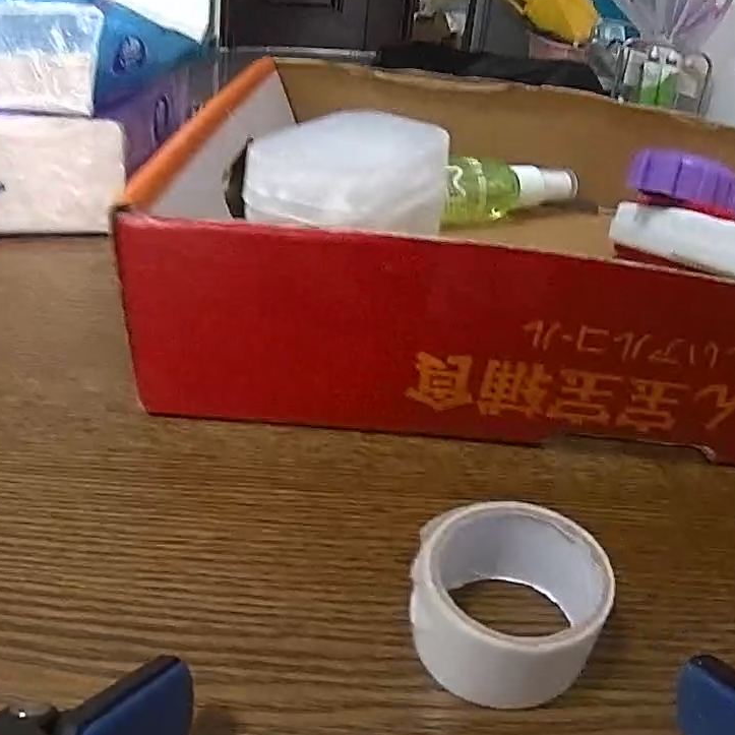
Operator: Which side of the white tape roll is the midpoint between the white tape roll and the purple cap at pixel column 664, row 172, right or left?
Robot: right
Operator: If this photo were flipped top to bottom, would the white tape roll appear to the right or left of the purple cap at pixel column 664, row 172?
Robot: left
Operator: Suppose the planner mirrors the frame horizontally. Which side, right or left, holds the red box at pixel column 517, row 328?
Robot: left
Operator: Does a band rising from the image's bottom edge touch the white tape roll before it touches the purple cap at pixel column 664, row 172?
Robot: yes
